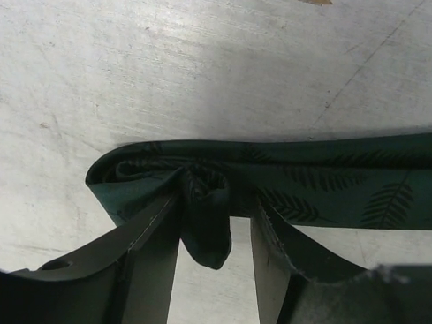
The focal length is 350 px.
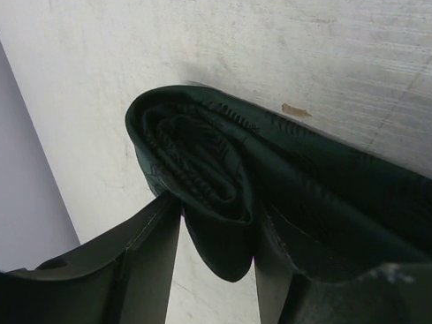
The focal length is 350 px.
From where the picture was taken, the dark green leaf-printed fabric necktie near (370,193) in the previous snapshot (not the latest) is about 0.136 metres away.
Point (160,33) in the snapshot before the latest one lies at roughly 0.121 metres from the camera.
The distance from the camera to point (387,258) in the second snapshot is 0.102 metres.
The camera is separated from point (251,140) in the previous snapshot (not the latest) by 0.140 metres.
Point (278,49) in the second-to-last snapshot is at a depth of 0.116 metres.
